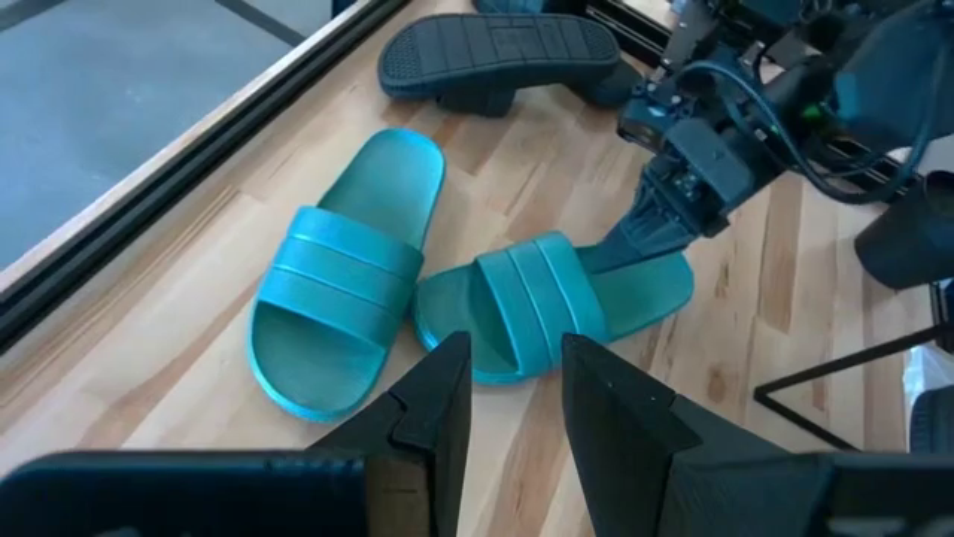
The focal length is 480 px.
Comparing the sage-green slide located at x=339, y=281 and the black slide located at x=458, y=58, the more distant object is the black slide.
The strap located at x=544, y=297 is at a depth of 367 mm.
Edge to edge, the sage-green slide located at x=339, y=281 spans 96 mm.
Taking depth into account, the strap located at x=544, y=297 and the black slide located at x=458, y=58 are 258 mm apart.
